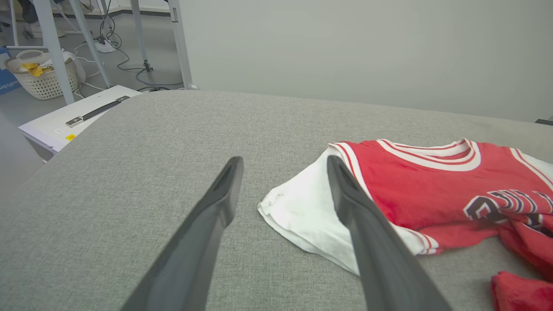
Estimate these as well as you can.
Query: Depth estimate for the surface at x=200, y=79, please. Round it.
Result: 61 centimetres
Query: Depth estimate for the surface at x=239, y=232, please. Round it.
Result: 18 centimetres
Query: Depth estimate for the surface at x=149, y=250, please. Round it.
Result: 17 centimetres
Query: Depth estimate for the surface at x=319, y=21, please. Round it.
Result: 49 centimetres
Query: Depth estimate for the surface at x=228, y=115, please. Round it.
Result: 32 centimetres
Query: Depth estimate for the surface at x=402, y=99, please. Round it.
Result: 59 centimetres
